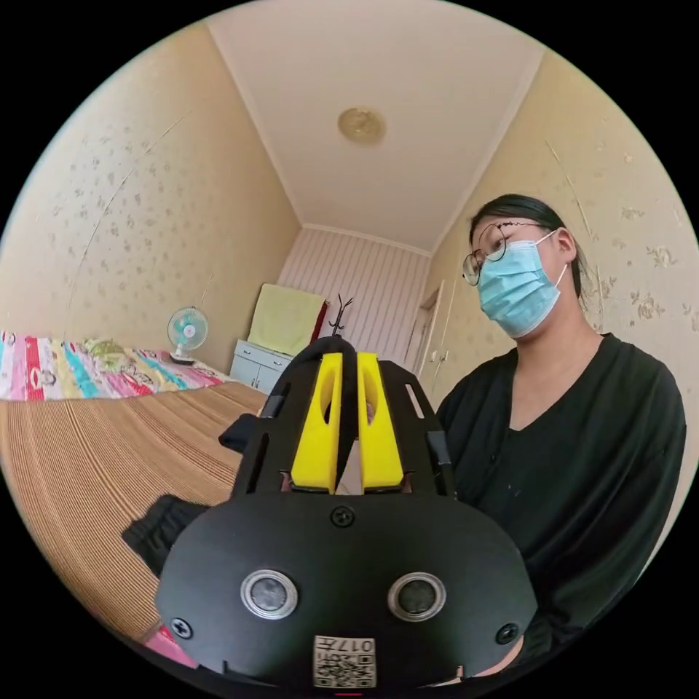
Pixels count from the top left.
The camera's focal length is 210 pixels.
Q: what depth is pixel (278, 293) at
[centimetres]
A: 266.1 centimetres
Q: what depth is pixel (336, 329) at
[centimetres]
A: 282.2 centimetres
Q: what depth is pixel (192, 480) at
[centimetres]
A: 46.2 centimetres
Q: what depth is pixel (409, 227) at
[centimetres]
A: 247.2 centimetres
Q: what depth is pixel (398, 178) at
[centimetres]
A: 168.8 centimetres
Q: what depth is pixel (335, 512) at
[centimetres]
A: 4.7 centimetres
